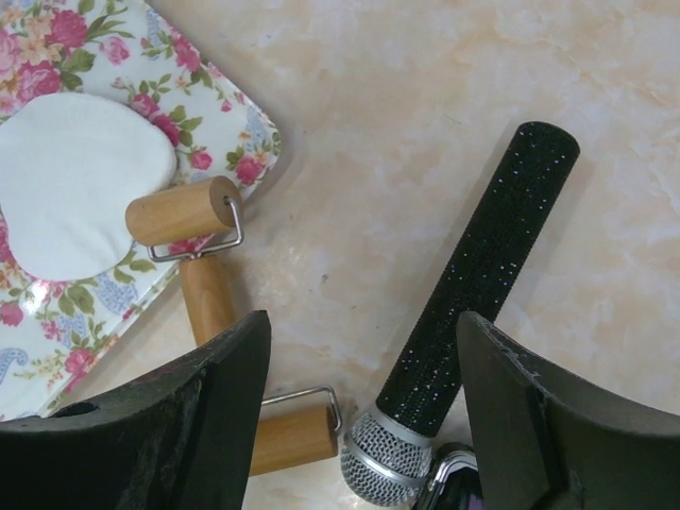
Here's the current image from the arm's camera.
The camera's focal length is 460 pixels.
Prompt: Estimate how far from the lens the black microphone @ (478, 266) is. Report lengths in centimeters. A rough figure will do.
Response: approximately 25 centimeters

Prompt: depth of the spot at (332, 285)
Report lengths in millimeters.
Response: approximately 291 millimeters

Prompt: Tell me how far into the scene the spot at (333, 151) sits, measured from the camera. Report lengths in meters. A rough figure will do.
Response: approximately 0.29 meters

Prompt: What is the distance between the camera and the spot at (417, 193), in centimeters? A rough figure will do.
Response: approximately 29 centimeters

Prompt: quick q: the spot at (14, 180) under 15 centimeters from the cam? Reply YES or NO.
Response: NO

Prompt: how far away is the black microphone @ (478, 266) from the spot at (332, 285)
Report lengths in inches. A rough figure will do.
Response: approximately 4 inches

